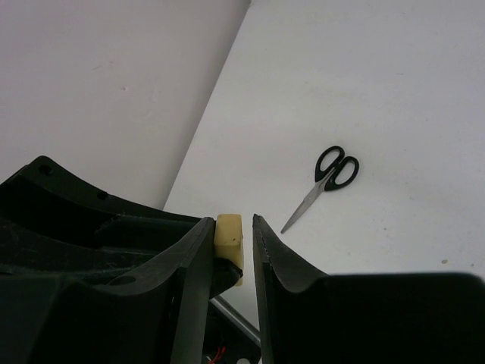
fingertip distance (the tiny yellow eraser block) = 0.008 m
